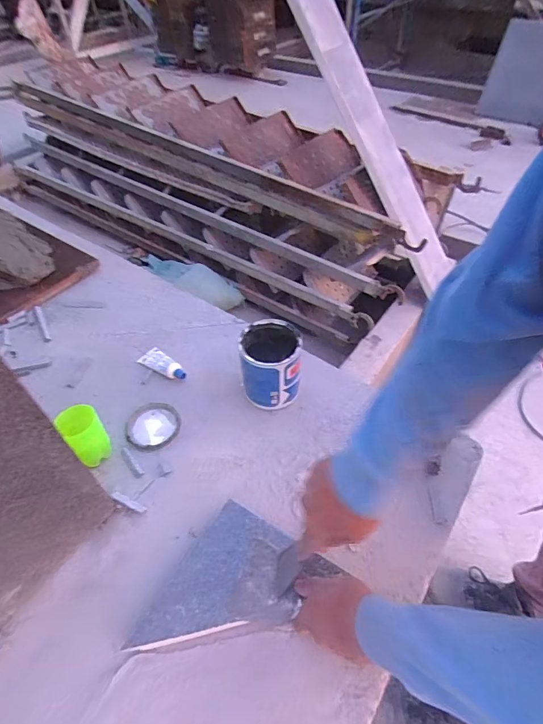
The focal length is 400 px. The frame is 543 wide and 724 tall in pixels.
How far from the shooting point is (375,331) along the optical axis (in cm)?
155.7

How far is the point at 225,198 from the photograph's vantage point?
1816 mm

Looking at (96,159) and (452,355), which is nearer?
(452,355)

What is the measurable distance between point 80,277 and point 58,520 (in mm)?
654

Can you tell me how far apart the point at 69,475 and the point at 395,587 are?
42.7cm

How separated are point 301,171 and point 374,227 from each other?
413 millimetres

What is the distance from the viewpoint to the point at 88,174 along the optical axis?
2.503 metres

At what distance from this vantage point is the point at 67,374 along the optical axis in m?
0.769

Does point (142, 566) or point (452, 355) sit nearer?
point (452, 355)

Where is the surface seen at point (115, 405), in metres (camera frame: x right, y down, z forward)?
(-0.279, 0.078, 0.718)

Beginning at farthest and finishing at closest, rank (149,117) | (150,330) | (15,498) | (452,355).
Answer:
1. (149,117)
2. (150,330)
3. (15,498)
4. (452,355)

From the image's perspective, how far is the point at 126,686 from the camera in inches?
18.02

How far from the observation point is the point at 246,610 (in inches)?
19.07

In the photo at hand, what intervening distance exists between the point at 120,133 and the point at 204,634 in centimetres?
247.0

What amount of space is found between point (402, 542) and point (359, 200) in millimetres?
1238

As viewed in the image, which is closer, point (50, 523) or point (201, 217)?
point (50, 523)

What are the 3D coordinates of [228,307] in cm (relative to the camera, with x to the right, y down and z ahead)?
(-21.7, -27.4, 202.6)

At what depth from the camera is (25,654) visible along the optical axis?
1.570ft

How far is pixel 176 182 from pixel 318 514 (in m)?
2.007

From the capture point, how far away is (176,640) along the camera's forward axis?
0.479 metres

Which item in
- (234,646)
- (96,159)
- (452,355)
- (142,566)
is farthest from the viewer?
(96,159)

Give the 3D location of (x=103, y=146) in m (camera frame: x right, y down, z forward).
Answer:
(-0.978, -1.253, 2.338)

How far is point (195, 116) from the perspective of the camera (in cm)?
203.8
